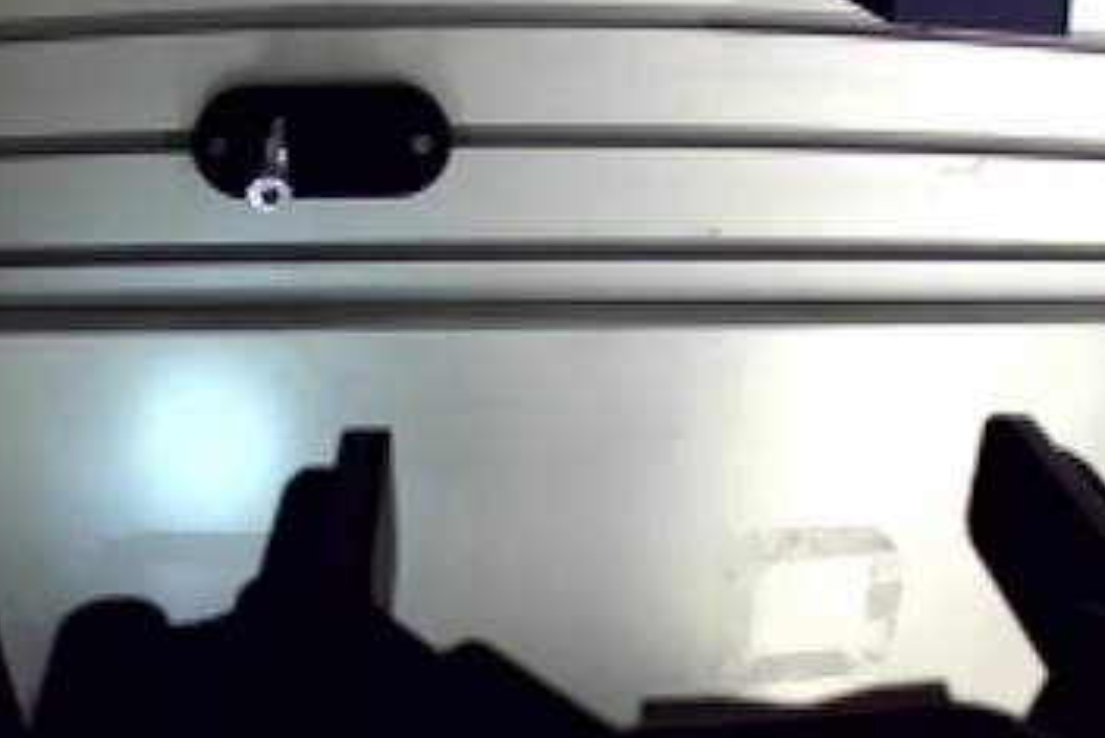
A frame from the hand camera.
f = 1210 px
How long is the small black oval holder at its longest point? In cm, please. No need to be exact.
11 centimetres
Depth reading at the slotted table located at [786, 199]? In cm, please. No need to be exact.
50 centimetres
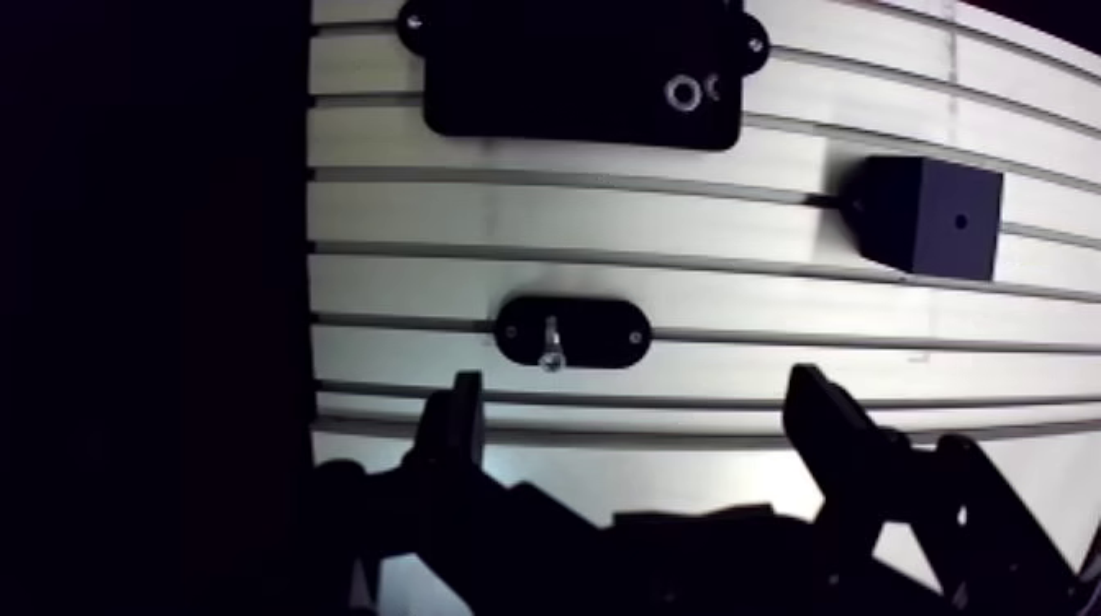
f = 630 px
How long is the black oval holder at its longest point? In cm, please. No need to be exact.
11 centimetres
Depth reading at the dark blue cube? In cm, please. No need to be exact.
33 centimetres
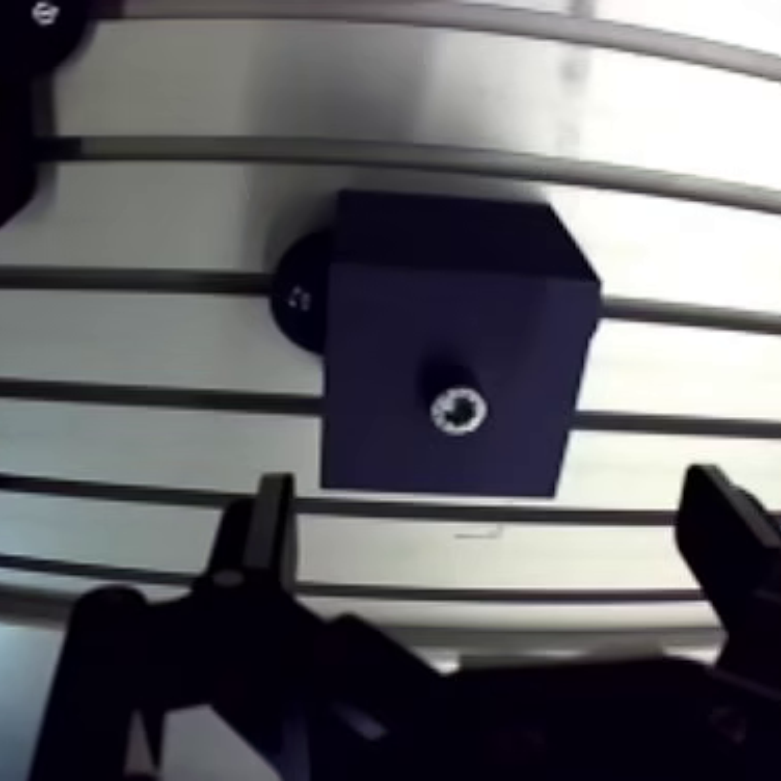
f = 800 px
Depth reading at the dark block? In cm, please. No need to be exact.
21 centimetres
